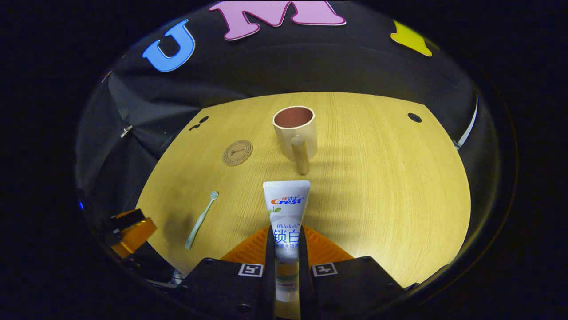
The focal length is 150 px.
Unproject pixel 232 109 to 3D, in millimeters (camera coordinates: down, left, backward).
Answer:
(-264, 226, -546)

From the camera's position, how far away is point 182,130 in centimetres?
59.6

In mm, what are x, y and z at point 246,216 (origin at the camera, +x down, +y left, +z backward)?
(108, 70, -237)

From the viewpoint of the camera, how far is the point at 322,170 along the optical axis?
261 mm

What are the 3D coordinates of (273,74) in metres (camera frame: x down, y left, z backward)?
(-0.362, 0.042, -0.422)

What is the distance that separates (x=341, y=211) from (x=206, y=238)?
0.861ft

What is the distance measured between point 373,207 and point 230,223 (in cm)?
25.4

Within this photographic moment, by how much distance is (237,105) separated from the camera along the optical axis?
1.840 feet

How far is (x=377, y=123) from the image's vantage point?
0.305 metres

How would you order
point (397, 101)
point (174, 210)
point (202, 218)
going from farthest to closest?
point (397, 101) > point (174, 210) > point (202, 218)

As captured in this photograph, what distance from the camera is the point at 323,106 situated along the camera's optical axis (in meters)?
0.398

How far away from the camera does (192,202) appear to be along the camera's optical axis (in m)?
0.286

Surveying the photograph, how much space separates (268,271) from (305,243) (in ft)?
0.154

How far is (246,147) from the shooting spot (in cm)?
35.6

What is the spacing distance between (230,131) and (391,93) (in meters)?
0.595

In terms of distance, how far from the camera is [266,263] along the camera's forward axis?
7.4 centimetres

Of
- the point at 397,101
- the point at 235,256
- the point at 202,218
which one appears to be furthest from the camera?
the point at 397,101

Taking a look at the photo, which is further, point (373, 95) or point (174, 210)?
point (373, 95)

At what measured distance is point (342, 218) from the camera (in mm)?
197

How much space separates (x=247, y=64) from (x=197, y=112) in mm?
472

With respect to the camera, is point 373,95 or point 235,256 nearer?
point 235,256

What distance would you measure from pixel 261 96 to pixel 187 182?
47.6 centimetres

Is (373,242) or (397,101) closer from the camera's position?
(373,242)
